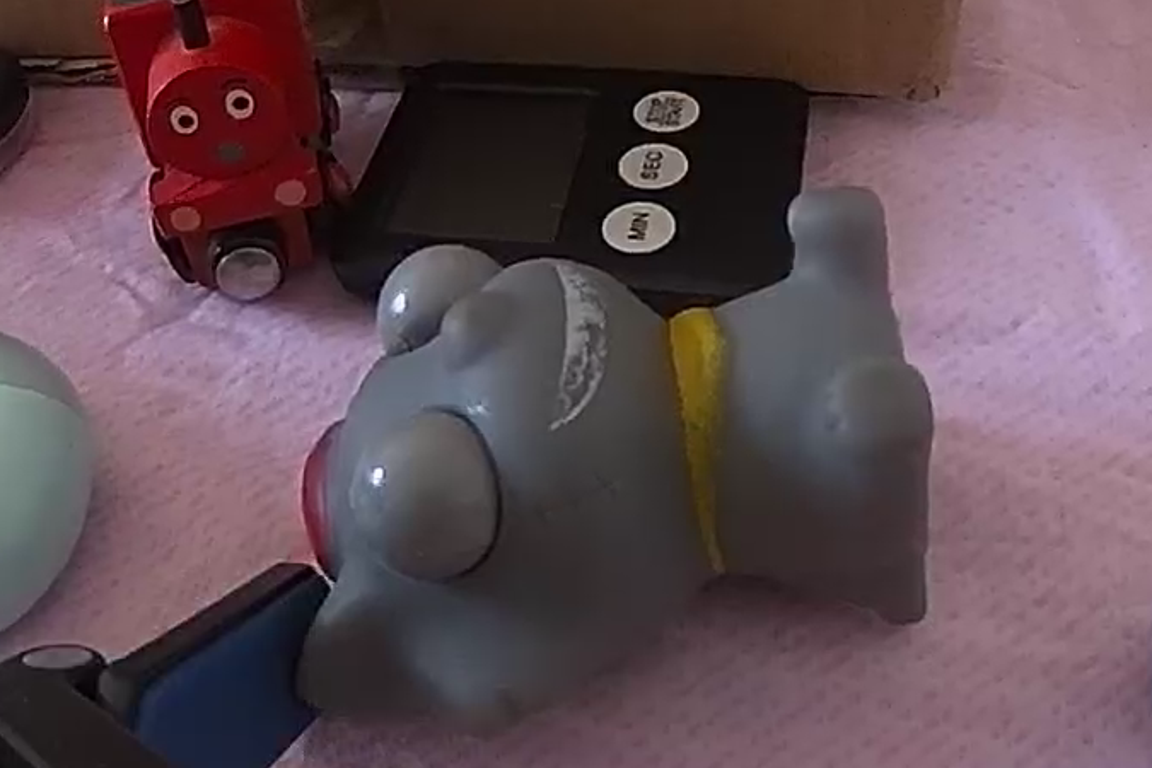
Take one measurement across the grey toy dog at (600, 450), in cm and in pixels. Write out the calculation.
Physical size ≈ 4.2 cm
Endpoints: (572, 265), (631, 653)
Size in pixels = √((631 - 572)² + (653 - 265)²) = 392 px
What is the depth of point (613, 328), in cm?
13.4
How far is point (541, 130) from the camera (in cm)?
20.3
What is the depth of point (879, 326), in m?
0.139
